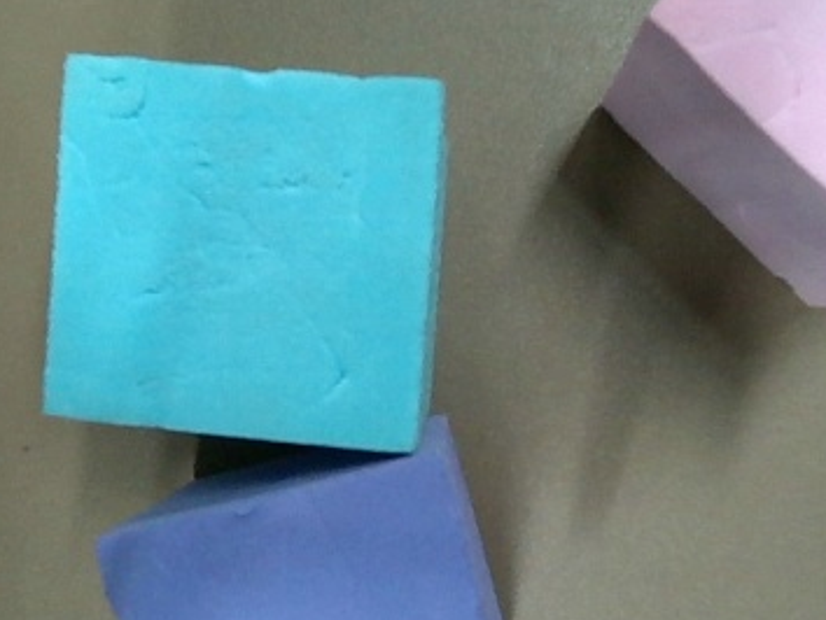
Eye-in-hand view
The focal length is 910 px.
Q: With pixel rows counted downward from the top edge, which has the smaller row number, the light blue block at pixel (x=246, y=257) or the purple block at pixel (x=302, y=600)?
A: the light blue block
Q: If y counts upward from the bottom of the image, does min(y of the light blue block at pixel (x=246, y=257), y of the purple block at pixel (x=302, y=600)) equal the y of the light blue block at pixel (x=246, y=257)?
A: no
